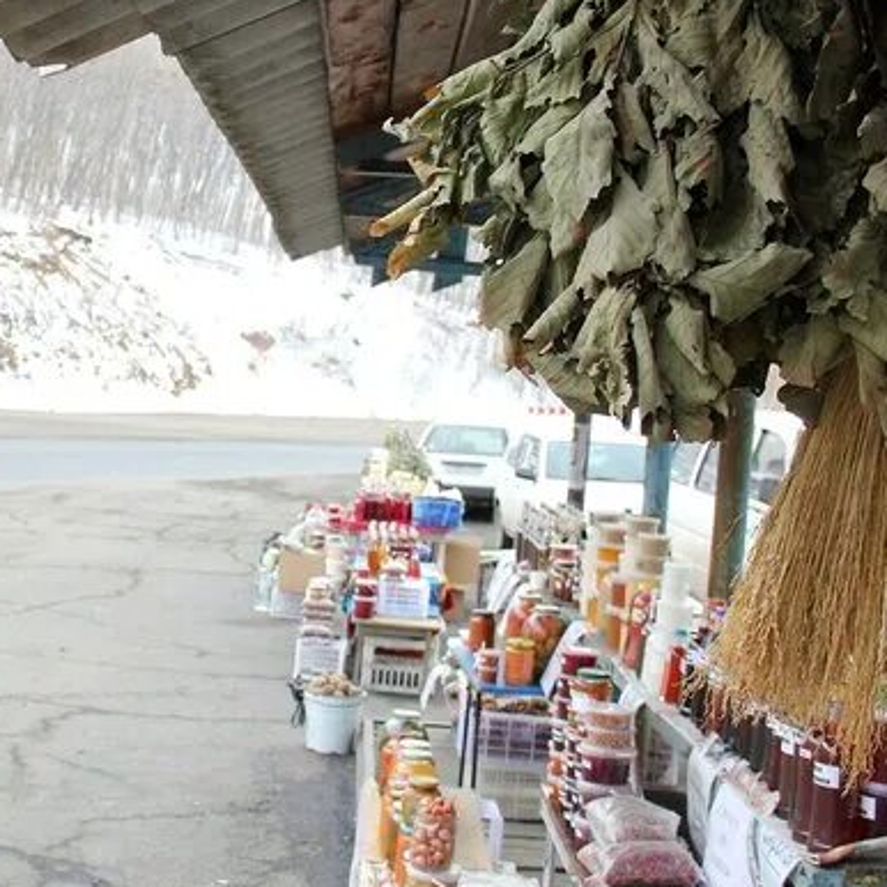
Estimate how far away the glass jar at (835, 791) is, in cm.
303.1
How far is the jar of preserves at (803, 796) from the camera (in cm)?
313.7
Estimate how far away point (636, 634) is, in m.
4.64
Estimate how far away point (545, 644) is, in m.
6.09
